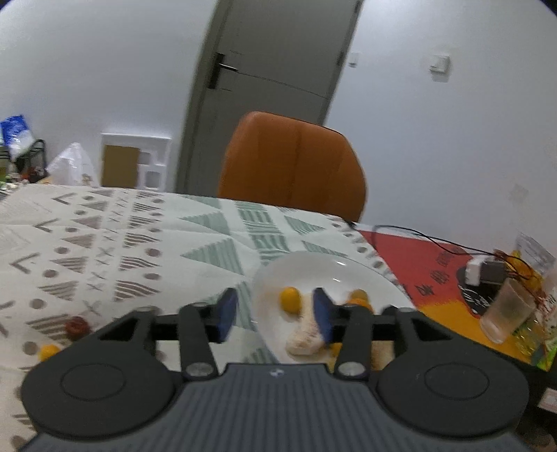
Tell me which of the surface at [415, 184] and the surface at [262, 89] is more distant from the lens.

Probably the surface at [262, 89].

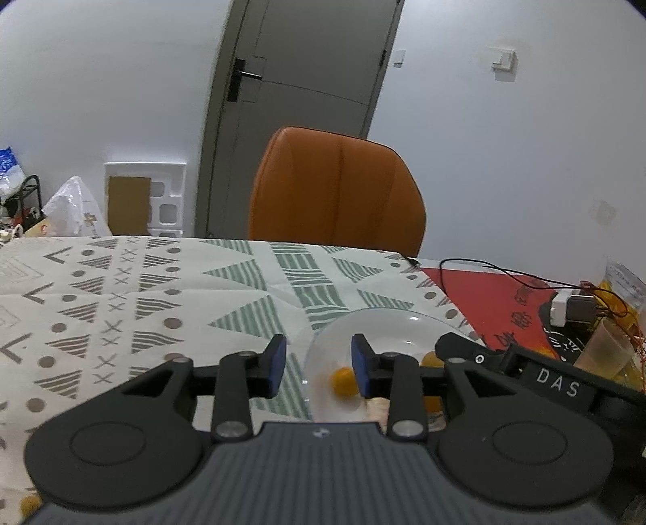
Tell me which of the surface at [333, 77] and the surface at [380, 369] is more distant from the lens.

Probably the surface at [333, 77].

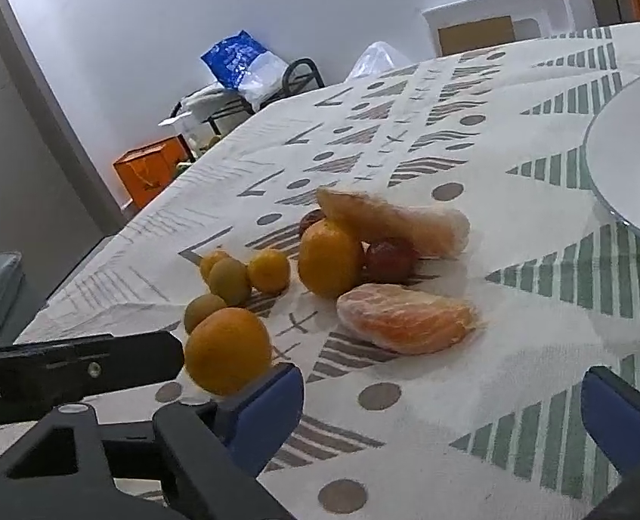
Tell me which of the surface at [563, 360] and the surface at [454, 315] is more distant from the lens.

Probably the surface at [454, 315].

